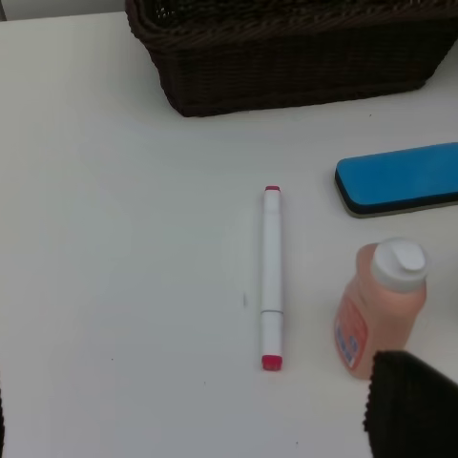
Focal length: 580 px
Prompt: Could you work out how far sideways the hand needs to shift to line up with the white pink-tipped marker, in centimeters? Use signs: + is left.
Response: -7.2

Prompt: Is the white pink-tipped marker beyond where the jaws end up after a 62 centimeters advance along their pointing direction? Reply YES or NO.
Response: NO

